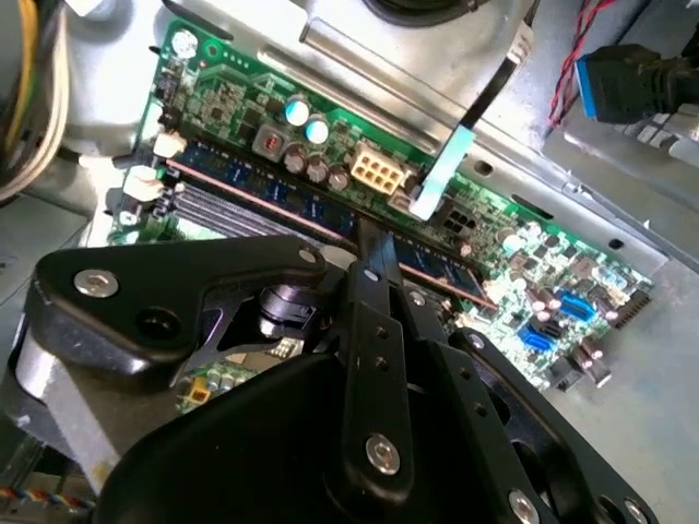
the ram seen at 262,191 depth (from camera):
15.2 centimetres
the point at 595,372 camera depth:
22.8 centimetres
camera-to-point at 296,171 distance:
16.1 centimetres
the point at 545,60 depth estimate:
17.0 centimetres
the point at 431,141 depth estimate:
17.9 centimetres
